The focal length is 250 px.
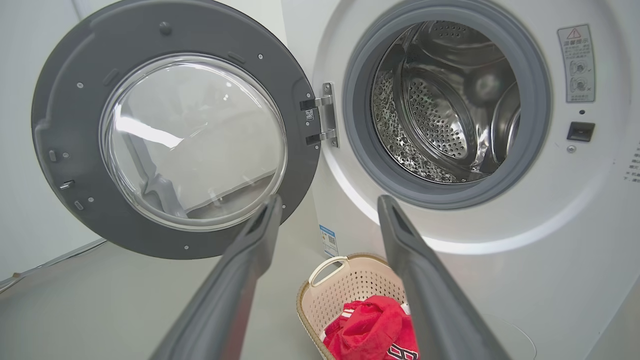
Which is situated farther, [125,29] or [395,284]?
[395,284]

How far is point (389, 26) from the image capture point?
376mm

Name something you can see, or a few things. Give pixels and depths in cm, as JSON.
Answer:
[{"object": "cream basket", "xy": [350, 284], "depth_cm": 61.3}, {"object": "washing machine door", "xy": [65, 130], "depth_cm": 34.5}, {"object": "red clothes", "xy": [372, 325], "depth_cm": 47.0}]

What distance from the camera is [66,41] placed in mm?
316

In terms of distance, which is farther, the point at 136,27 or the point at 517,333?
the point at 517,333

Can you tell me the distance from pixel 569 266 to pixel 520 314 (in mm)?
127

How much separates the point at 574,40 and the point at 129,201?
0.584 meters

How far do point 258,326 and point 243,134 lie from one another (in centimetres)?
50.1

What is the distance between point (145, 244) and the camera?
0.446 m

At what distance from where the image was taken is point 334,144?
569mm

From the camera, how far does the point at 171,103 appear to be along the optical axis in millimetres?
366

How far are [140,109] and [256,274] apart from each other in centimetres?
39.3

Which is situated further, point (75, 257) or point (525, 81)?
point (75, 257)

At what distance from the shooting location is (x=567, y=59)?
0.805 ft

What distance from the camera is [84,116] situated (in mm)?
351

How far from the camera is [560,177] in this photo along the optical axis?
29.1 cm

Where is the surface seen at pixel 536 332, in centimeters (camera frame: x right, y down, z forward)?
(35.7, 22.3, 37.5)

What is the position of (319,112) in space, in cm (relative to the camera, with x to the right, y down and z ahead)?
(0.5, -18.5, 53.8)
